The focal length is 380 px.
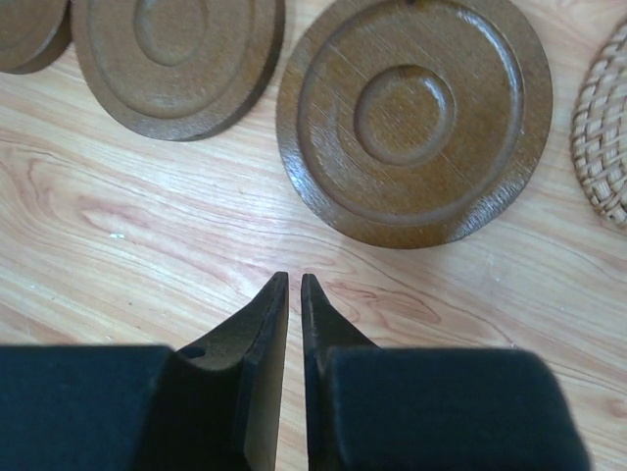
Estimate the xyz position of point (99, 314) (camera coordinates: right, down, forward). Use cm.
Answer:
(-13.0, 5.0, 23.2)

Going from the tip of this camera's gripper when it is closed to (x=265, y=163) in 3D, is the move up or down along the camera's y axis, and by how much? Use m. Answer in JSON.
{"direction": "up", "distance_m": 0.053}

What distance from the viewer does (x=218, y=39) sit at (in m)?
0.172

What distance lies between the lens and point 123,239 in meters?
0.218

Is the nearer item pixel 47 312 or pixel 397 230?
pixel 397 230

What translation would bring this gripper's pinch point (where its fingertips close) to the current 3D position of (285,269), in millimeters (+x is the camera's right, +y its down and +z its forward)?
(-6, -1, 43)

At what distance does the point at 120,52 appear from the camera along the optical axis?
7.38 inches

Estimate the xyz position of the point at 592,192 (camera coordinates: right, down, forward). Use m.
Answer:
(0.109, -0.015, 0.146)

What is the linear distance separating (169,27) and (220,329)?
158mm

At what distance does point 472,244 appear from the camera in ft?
0.543

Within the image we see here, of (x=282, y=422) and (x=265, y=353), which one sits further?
(x=282, y=422)

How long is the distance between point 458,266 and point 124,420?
0.160 metres

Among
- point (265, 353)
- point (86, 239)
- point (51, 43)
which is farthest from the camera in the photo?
point (86, 239)

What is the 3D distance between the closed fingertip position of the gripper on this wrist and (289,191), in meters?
0.053

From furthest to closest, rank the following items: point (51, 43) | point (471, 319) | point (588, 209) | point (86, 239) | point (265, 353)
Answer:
point (86, 239)
point (51, 43)
point (471, 319)
point (588, 209)
point (265, 353)

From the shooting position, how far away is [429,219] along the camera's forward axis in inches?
6.27

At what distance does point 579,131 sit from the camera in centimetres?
14.4

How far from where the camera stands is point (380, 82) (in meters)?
0.158

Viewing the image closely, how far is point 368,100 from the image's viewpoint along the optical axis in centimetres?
16.0

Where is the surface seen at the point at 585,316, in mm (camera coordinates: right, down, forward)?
(115, 35, 158)

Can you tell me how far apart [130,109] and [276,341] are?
0.475ft

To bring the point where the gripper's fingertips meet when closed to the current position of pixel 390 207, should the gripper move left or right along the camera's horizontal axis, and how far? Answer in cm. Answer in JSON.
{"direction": "right", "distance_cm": 4.0}

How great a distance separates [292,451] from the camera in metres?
0.210

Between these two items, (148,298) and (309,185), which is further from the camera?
(148,298)

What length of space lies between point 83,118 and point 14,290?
0.130 m

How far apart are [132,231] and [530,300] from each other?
0.671 feet

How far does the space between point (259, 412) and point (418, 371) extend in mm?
53
